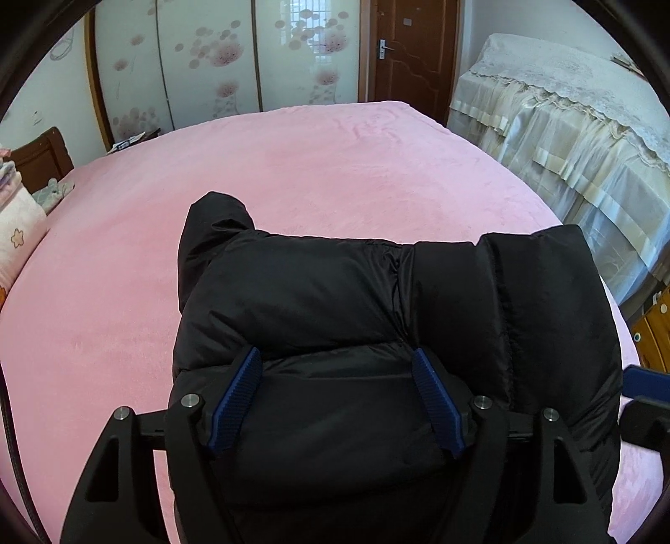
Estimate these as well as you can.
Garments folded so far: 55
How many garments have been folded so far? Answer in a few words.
55 garments.
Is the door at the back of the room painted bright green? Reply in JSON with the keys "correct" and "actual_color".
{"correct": false, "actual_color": "brown"}
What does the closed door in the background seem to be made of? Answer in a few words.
It looks like wood.
What's the camera depth reading for the spot at (279, 304)? In inches, please.
3.7
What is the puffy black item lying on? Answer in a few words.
The pink bed.
